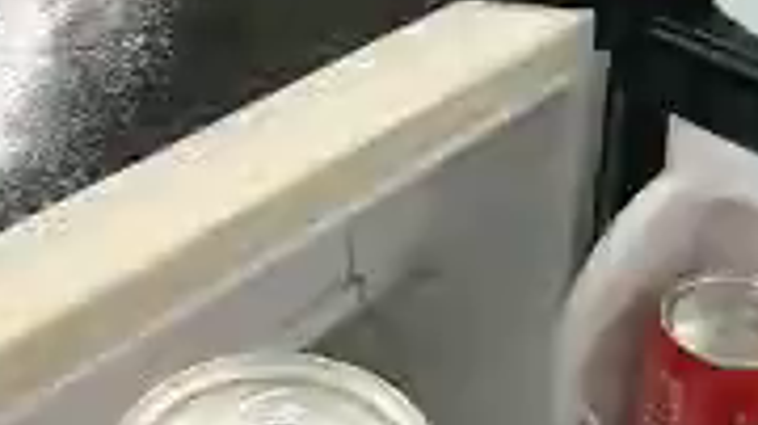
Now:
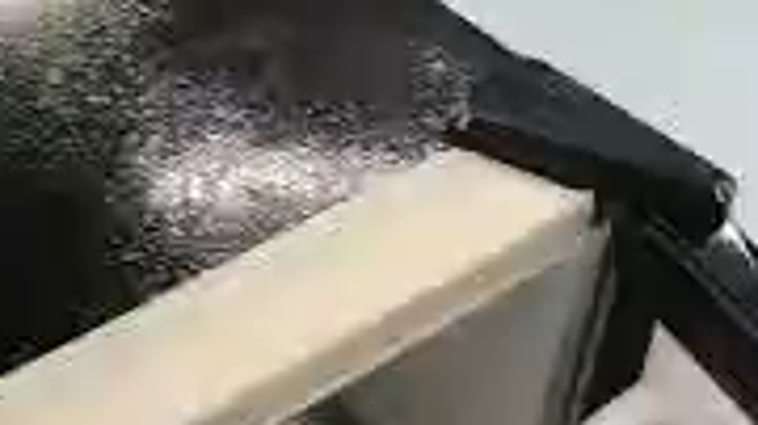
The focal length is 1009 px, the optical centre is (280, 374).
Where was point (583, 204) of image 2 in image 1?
[585, 21]
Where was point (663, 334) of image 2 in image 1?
[679, 123]
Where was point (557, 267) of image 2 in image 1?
[566, 94]
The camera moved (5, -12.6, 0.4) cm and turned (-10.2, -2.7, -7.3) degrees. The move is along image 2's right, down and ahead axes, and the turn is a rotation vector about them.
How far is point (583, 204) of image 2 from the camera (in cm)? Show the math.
Match in image 1: (585, 21)
Lens distortion: small
With the camera's turn undone = (585, 21) rotated by (10.2, 2.7, 7.3) degrees = (724, -154)
Shift in y = -154 - 204 = -358 px
Pixels from centre = -154 - 374 = -528 px
Depth = (focal length * move down - pixels from centre * move ahead) / shift = (1009 * (-12.6) - (-528) * 0.4) / (-358) = (-12713.4 - (-211.2)) / (-358) = -12502.2 / (-358) = 34.9 cm
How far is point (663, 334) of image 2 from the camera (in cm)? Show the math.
Match in image 1: (679, 123)
Lens distortion: small
With the camera's turn undone = (679, 123) rotated by (10.2, 2.7, 7.3) degrees = (804, -24)
Shift in y = -24 - 334 = -358 px
Pixels from centre = -24 - 374 = -398 px
Depth = (focal length * move down - pixels from centre * move ahead) / shift = (1009 * (-12.6) - (-398) * 0.4) / (-358) = (-12713.4 - (-159.2)) / (-358) = -12554.2 / (-358) = 35.1 cm
